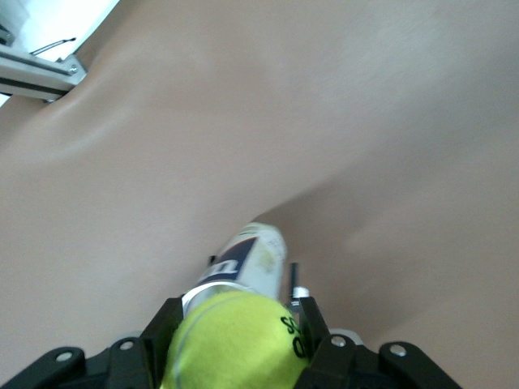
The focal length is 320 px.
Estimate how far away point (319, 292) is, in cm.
44.9
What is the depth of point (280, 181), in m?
0.431
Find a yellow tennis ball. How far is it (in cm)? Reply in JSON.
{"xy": [238, 340], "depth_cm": 12.2}
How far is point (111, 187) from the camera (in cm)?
46.9
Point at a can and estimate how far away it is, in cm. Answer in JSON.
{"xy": [249, 262], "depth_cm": 28.9}
